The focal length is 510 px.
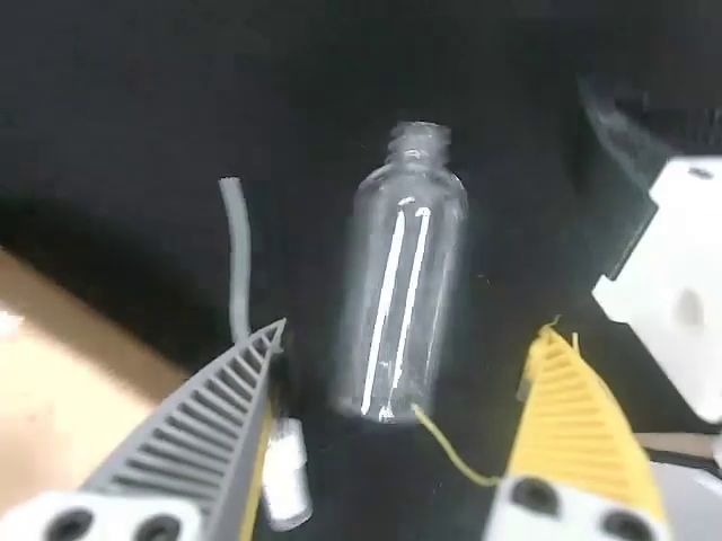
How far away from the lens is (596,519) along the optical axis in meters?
0.071

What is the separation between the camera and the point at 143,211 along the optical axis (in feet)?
0.748

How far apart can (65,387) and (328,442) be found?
0.392ft

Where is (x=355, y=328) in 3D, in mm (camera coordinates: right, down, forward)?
(4, 29, 231)

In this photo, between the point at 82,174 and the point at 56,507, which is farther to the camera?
the point at 82,174

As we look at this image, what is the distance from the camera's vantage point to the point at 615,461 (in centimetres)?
8.6

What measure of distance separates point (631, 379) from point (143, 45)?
26.6 cm

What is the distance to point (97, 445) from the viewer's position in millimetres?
231

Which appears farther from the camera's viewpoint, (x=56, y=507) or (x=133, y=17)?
(x=133, y=17)

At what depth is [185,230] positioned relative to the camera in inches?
8.99

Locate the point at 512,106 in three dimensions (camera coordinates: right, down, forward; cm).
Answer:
(7.5, -7.2, 23.5)

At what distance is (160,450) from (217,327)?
146mm

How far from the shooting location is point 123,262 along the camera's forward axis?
22.8 cm

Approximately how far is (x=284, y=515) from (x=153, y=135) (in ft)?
0.575

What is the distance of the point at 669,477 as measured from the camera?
23.1cm

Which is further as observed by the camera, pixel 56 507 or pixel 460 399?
pixel 460 399

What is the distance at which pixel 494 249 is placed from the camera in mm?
236

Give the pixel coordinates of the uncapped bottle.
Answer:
(405, 282)
